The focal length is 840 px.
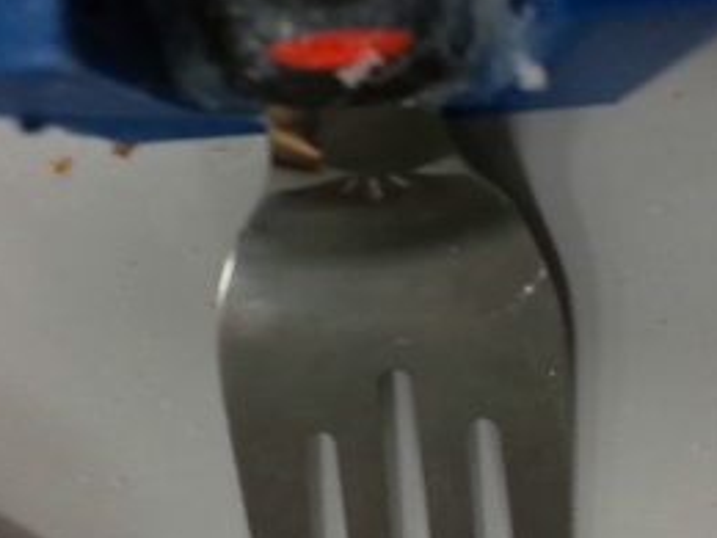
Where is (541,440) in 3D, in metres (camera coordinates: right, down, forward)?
(0.023, 0.022, 0.107)

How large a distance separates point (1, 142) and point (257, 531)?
5.9 centimetres

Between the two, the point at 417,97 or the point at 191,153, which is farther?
the point at 191,153

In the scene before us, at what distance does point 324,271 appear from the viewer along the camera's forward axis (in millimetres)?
98

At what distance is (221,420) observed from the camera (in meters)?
0.110

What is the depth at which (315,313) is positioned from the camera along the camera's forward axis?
10.0 cm

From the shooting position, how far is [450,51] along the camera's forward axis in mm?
60

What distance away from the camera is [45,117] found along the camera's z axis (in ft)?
0.208

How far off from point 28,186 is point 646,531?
0.091 m

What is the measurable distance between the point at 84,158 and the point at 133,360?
2.6 cm

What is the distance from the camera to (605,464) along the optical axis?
112 millimetres

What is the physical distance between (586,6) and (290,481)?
3.22 inches

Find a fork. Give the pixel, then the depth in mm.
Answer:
[395,349], 102 mm

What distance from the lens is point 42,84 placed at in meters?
0.051

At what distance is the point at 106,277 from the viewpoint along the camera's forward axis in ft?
0.340

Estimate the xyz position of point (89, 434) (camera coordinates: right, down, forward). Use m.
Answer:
(-0.035, 0.021, 0.112)

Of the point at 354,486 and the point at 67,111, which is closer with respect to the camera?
the point at 67,111
